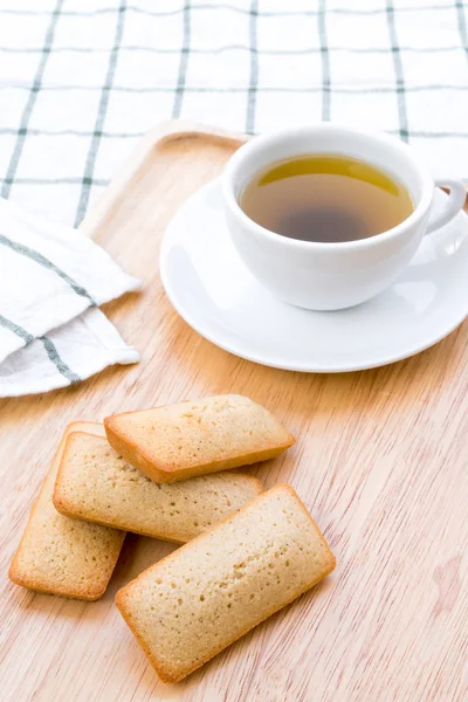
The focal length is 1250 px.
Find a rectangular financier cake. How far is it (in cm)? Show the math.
Position in the image: (224, 583)
Edge pixels: (139, 641), (312, 522)
Span in pixels = √((312 − 139)² + (641 − 522)²) = 210 px
Real span ≈ 8.1 cm
Distance from the camera = focal length × real span / span in pixels = 1250 × 8.1 / 210 = 48.2 cm
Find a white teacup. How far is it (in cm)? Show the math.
Position in the image: (332, 259)
Edge pixels: (229, 231), (463, 202)
Span in pixels = √((463 − 229)² + (231 − 202)²) = 236 px
Real span ≈ 10.6 cm
Distance from the camera = focal length × real span / span in pixels = 1250 × 10.6 / 236 = 56.1 cm
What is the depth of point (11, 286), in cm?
61.0
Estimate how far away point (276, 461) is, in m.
0.542
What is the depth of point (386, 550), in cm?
51.1
